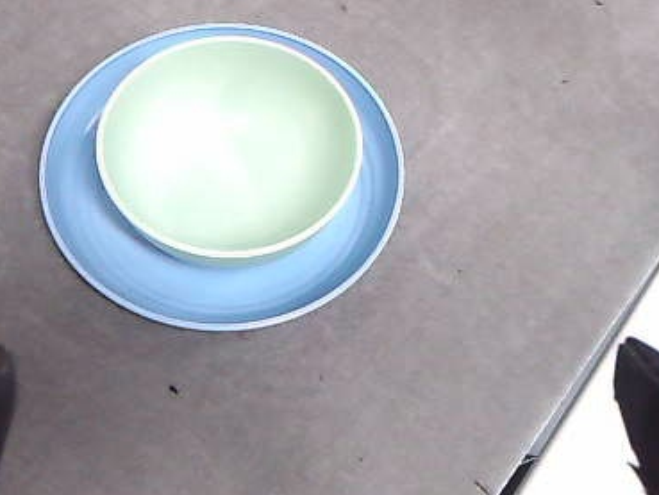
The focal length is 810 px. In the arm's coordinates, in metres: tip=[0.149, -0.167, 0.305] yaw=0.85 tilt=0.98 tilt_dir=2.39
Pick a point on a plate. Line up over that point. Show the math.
Plate: pixel (372, 222)
Where the gripper would land: below the image
Offset right in the image: about 0.041 m
Offset up in the image: about 0.193 m
Image right, in the arm's axes = (cos(yaw), sin(yaw)) = (cos(0.85), sin(0.85)) = (0.660, 0.751)
Image up, in the arm's axes = (-sin(yaw), cos(yaw)) = (-0.751, 0.660)
Move = offset right * image right + offset up * image up = 0.041 * (0.660, 0.751) + 0.193 * (-0.751, 0.660) = (-0.118, 0.158) m
Target = tip + move = (0.149, -0.167) + (-0.118, 0.158) = (0.031, -0.009) m
Distance to move = sqrt((-0.118)^2 + 0.158^2) = 0.197 m
Lined up already (within 0.02 m)? 0.197 >= 0.02, so no
